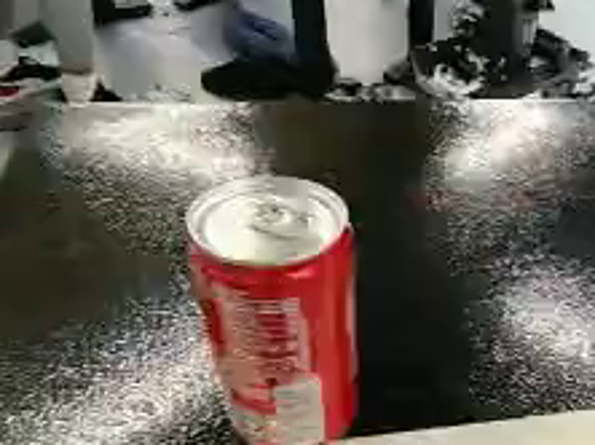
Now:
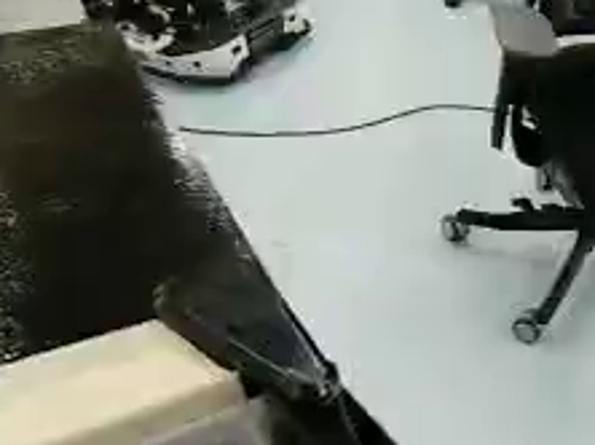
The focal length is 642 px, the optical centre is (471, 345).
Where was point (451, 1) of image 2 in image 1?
out of view
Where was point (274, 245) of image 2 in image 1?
hidden
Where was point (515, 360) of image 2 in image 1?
out of view
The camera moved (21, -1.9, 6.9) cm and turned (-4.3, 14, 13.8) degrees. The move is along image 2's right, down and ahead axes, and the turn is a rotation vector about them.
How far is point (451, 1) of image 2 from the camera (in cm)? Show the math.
Match in image 1: out of view, so can't triangulate
Depth by eye ≈ 277.1 cm
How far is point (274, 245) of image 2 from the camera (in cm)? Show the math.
Match in image 1: hidden, so can't triangulate
Depth by eye ≈ 158.2 cm
